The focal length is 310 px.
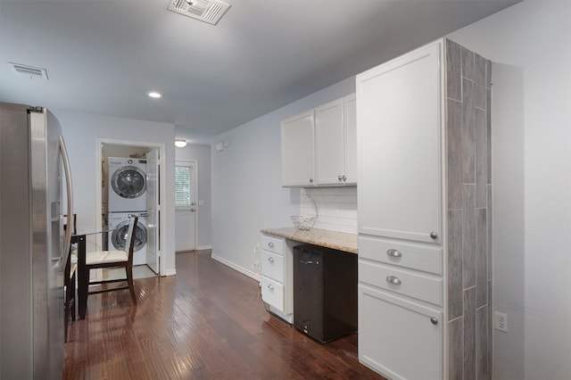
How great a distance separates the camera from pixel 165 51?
246 centimetres

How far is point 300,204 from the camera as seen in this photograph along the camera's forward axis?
379 cm

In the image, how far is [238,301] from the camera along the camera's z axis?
3.69 m

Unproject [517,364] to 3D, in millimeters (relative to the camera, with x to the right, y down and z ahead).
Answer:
(1418, 1068, 1905)

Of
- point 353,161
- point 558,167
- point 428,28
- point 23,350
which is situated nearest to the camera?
point 23,350

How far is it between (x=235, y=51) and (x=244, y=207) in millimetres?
2884

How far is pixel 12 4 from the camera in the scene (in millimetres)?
1857

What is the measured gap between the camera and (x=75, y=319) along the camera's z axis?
3160mm

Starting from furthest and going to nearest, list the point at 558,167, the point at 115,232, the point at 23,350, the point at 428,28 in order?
the point at 115,232 > the point at 428,28 > the point at 558,167 > the point at 23,350

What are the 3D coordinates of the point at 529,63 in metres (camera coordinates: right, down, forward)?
(1.47, -0.76, 1.87)

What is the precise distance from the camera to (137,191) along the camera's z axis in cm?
565

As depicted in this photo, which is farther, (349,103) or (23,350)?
(349,103)

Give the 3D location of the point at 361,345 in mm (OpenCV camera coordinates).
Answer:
(545, 1112, 2221)

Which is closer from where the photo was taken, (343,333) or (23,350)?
(23,350)

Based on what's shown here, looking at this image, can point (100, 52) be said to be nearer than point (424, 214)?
No

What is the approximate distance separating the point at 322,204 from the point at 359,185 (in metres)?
1.24

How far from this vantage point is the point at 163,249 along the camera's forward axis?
4.88 meters

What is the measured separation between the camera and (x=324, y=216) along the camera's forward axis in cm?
344

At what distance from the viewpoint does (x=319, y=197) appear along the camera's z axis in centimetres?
350

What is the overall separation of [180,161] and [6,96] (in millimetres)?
3525

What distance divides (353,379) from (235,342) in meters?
1.04

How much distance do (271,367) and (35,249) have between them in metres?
1.72

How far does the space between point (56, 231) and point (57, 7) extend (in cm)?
135
